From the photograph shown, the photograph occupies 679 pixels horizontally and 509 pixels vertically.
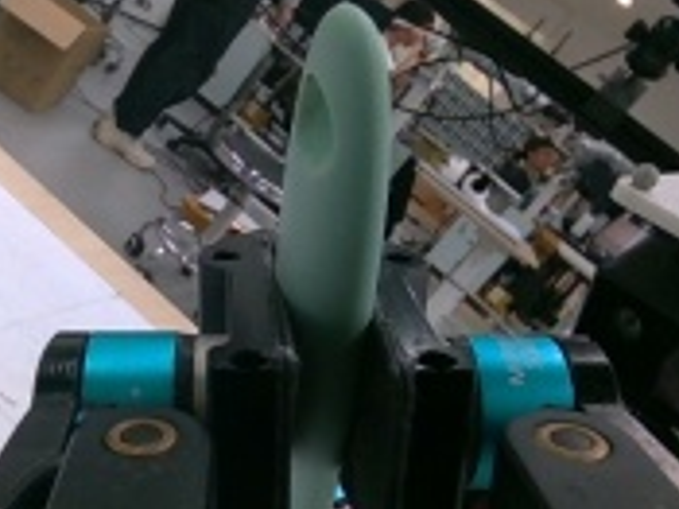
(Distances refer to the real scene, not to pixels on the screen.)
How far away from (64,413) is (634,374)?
6.22 inches

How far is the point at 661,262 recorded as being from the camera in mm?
198

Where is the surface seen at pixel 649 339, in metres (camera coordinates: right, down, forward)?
(0.068, 0.019, 0.198)

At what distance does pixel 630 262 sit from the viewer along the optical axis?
200mm

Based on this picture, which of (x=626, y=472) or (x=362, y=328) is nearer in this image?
(x=626, y=472)

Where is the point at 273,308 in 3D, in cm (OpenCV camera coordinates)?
(-0.7, 0.6, 8.9)

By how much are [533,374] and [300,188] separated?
3.0cm

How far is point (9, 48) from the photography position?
2742mm

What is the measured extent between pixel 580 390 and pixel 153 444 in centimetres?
4.1

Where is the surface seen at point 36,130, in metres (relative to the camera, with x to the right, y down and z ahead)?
(-1.034, -0.425, 2.772)

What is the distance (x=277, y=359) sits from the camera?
79mm

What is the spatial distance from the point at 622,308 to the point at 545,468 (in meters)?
0.139

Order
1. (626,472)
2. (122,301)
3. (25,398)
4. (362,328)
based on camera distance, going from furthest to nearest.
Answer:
(122,301) > (25,398) > (362,328) > (626,472)

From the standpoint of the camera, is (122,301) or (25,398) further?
(122,301)

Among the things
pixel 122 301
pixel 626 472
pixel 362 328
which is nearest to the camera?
pixel 626 472

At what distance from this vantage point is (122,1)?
11.946ft

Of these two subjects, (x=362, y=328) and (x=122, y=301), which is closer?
(x=362, y=328)

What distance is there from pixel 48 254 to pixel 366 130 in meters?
0.488

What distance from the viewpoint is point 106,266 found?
0.584m

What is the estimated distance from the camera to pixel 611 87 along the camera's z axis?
3.441ft

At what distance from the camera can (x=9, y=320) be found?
43.4 cm

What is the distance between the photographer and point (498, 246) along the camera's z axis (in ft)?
12.279
